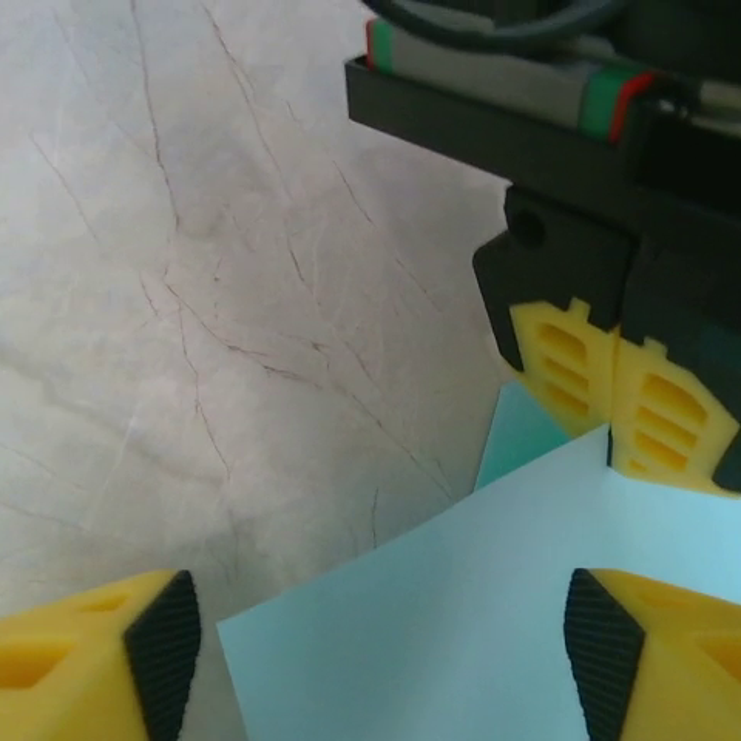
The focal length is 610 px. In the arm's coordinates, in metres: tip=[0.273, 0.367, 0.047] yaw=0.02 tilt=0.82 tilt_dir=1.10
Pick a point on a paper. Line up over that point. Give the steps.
Paper: pixel (426, 641)
Going straight down, the gripper lands at: (312, 585)
Gap right in the picture ≈ 0.024 m
Gap up in the picture ≈ -0.012 m
Picture right, in the arm's axes = (cos(yaw), sin(yaw)) = (cos(0.02), sin(0.02)) = (1.000, 0.020)
Picture up, in the arm's axes = (-sin(yaw), cos(yaw)) = (-0.020, 1.000)
Move = gap right × picture right + gap up × picture up = 0.024 × (1.000, 0.020) + (-0.012) × (-0.020, 1.000) = (0.024, -0.012) m
New position = tip + move = (0.273, 0.367) + (0.024, -0.012) = (0.297, 0.355) m
Length of the move = √(0.024² + (-0.012)²) = 0.027 m
Lined up before the move (within 0.02 m)? 0.027 ≥ 0.02, so no
